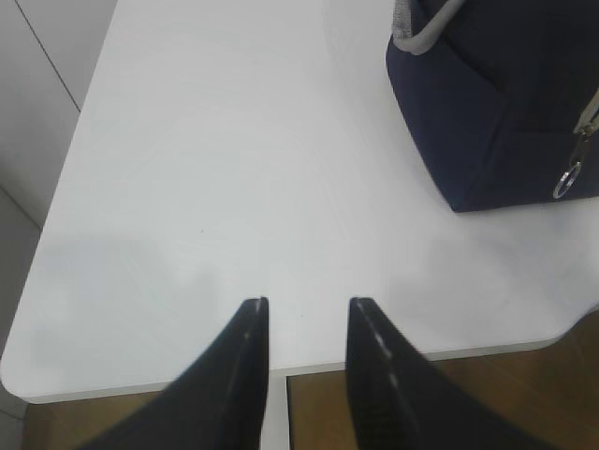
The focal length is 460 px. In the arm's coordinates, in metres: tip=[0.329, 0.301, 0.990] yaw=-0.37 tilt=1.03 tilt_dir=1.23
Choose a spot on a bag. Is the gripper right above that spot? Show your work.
Bag: at (493, 77)
Spot straight below the gripper: below the image
Offset right in the image ≈ 0.120 m
Offset up in the image ≈ 0.207 m
Image right, in the arm's axes = (cos(yaw), sin(yaw)) = (cos(-0.37), sin(-0.37)) = (0.932, -0.362)
Image up, in the arm's axes = (-sin(yaw), cos(yaw)) = (0.362, 0.932)
Move = offset right × image right + offset up × image up = 0.120 × (0.932, -0.362) + 0.207 × (0.362, 0.932) = (0.187, 0.149) m
Goal = tip + move = (0.329, 0.301) + (0.187, 0.149) = (0.516, 0.450) m
Length of the move = √(0.187² + 0.149²) = 0.239 m
Lined up (within 0.02 m)? 0.239 ≥ 0.02, so no
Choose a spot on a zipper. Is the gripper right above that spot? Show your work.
Zipper: at (587, 117)
Spot straight below the gripper: below the image
Offset right in the image ≈ 0.179 m
Offset up in the image ≈ 0.184 m
Image right, in the arm's axes = (cos(yaw), sin(yaw)) = (cos(-0.37), sin(-0.37)) = (0.932, -0.362)
Image up, in the arm's axes = (-sin(yaw), cos(yaw)) = (0.362, 0.932)
Move = offset right × image right + offset up × image up = 0.179 × (0.932, -0.362) + 0.184 × (0.362, 0.932) = (0.233, 0.107) m
Goal = tip + move = (0.329, 0.301) + (0.233, 0.107) = (0.562, 0.408) m
Length of the move = √(0.233² + 0.107²) = 0.256 m
Lined up (within 0.02 m)? 0.256 ≥ 0.02, so no
